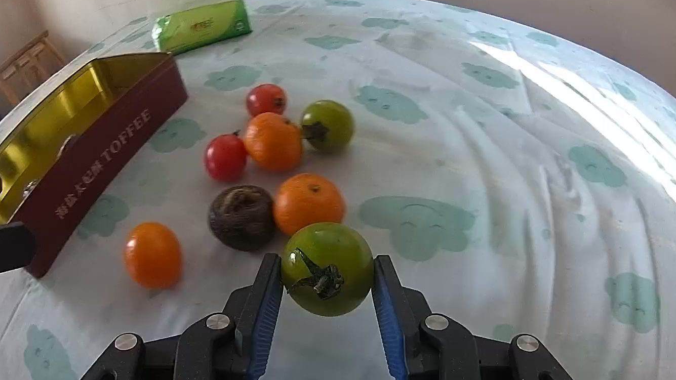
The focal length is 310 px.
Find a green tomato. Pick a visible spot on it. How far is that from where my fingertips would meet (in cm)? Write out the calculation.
Where the fingertips would meet: at (328, 268), depth ≈ 12.9 cm
Green tomato: at (328, 267), depth ≈ 10.2 cm
Forward = object depth − fingertip depth = 10.2 − 12.9 = -2.7 cm
Right of the fingertips ≈ 0.0 cm
Down from the fingertips ≈ -0.8 cm
Straight-line distance = √(forward² + right² + down²) = √((-2.7)² + 0.0² + (-0.8)²) = 2.8 cm
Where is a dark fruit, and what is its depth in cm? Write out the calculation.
Pixel: (241, 214)
Opposite edges: (237, 186), (244, 250)
Apparent span = √((244 − 237)² + (250 − 186)²) = 64 px
True span ≈ 3.5 cm
Depth = focal length × true span / apparent span = 310 × 3.5 / 64 = 17.0 cm
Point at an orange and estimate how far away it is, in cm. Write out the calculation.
Pixel: (308, 198)
Opposite edges: (273, 210), (340, 192)
Apparent span = √((340 − 273)² + (210 − 192)²) = 69 px
True span ≈ 3.6 cm
Depth = focal length × true span / apparent span = 310 × 3.6 / 69 = 16.2 cm
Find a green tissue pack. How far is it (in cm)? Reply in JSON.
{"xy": [210, 13], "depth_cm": 35.0}
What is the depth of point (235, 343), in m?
0.073
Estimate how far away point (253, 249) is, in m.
0.164
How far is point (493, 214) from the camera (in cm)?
17.4
